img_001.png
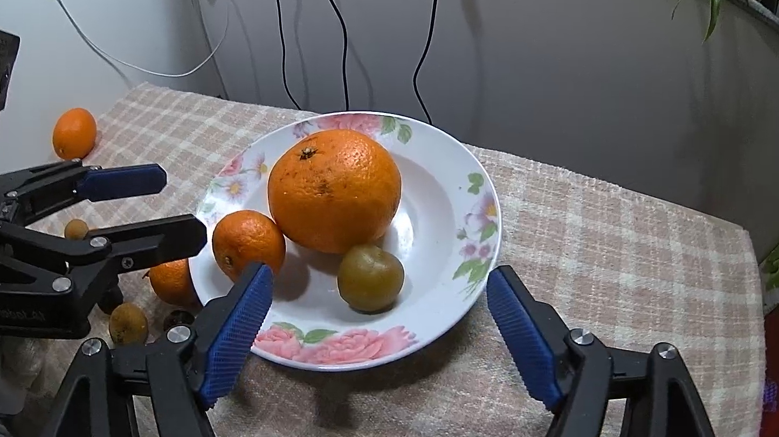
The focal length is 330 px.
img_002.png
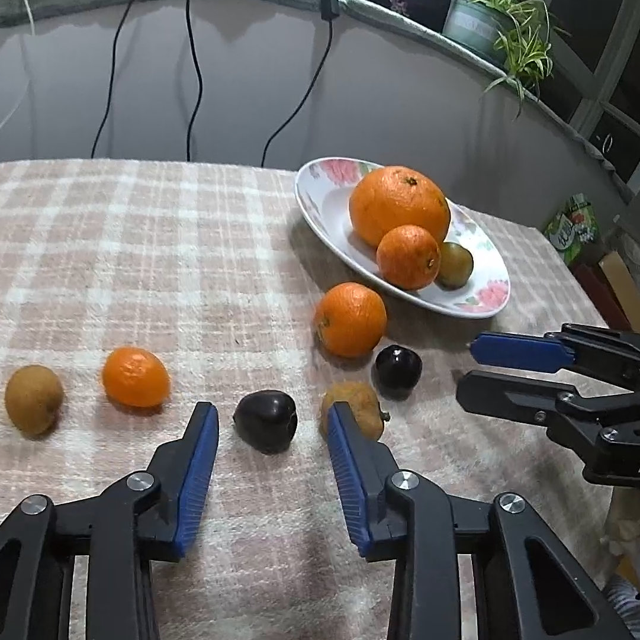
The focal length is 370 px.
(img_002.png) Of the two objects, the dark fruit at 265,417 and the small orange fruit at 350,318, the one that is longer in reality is the small orange fruit.
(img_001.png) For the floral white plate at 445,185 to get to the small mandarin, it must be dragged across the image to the left.
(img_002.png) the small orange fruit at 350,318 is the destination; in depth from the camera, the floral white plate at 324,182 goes closer
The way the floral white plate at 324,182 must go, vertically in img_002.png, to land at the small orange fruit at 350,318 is down.
